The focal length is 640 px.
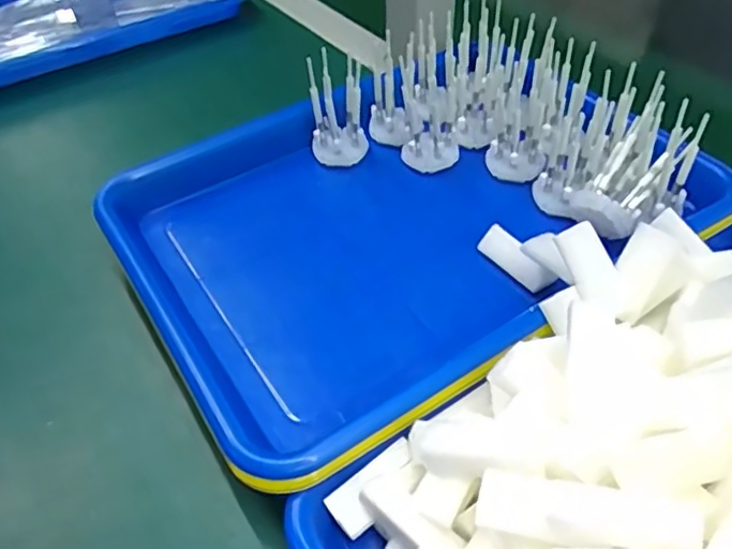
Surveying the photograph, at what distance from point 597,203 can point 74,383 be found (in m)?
0.305

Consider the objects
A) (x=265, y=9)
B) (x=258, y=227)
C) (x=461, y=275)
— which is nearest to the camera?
(x=461, y=275)

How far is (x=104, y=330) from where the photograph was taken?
37.3cm

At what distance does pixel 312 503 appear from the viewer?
10.91 inches

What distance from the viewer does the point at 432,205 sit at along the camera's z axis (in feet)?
1.403

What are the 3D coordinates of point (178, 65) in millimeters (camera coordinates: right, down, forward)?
(-183, -204, 630)

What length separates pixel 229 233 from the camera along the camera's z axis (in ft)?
1.380

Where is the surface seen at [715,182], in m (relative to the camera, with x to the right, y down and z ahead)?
(0.205, -0.054, 0.379)

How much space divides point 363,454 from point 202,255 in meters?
0.178

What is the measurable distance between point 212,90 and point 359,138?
0.230 m

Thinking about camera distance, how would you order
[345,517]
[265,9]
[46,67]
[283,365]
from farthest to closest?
1. [265,9]
2. [46,67]
3. [283,365]
4. [345,517]

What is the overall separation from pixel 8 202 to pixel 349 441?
1.245 ft

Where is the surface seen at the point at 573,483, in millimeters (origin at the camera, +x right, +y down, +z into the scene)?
(69, 70, 216)

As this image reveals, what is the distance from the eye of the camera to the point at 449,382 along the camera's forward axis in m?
0.296

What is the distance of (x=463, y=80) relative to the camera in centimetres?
47.6

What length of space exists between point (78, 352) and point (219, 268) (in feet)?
0.300

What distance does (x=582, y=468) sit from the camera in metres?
0.218

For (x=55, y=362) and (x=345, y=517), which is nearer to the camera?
(x=345, y=517)

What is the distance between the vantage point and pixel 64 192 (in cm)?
50.3

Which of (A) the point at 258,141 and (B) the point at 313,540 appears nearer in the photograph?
(B) the point at 313,540

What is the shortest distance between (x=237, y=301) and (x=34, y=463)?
0.134 meters

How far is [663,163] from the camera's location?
1.204 feet

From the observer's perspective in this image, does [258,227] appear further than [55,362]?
Yes
